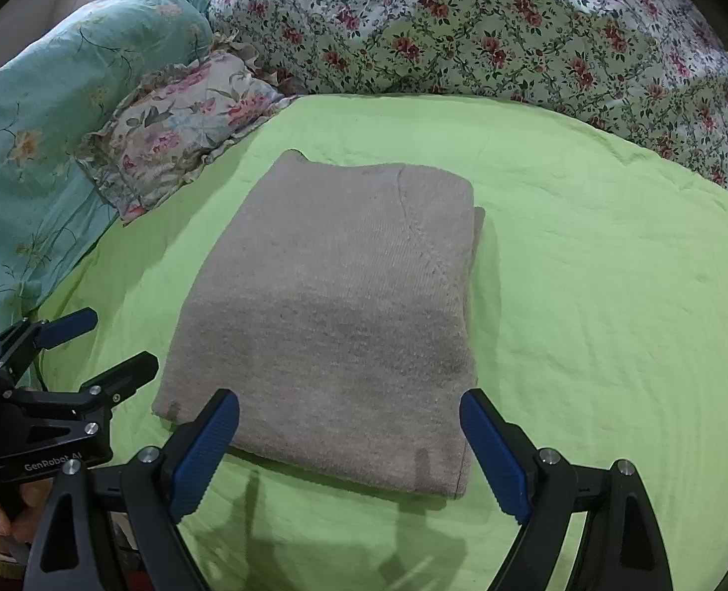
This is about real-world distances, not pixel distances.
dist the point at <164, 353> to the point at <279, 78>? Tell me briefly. Approximately 0.602 m.
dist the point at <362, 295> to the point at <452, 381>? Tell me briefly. Approximately 0.075 m.
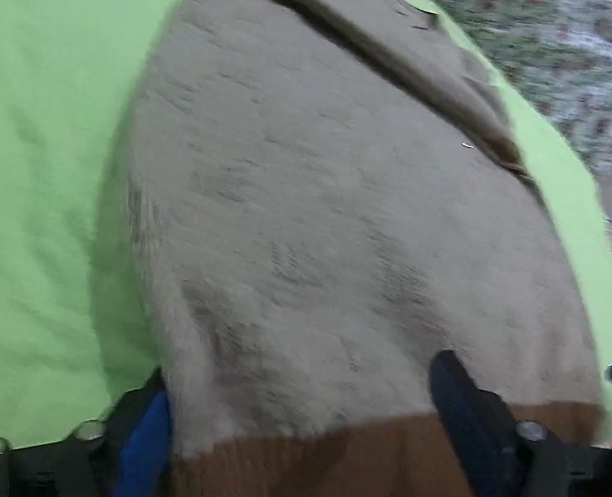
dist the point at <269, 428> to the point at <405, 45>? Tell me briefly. Approximately 0.360 m.
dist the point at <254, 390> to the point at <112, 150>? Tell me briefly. Approximately 0.137 m.
